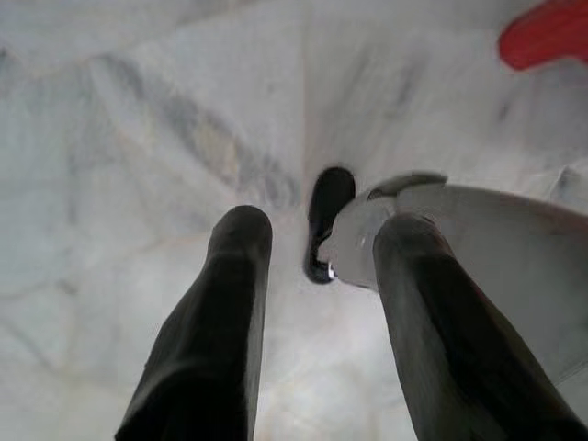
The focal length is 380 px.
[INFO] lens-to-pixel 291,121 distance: 58.5 centimetres.
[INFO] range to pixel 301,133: 58.9 centimetres.
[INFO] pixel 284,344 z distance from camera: 64.1 centimetres.
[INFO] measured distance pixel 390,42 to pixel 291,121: 19.9 centimetres.
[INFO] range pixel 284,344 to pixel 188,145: 37.0 centimetres.
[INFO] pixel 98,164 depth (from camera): 58.4 centimetres.
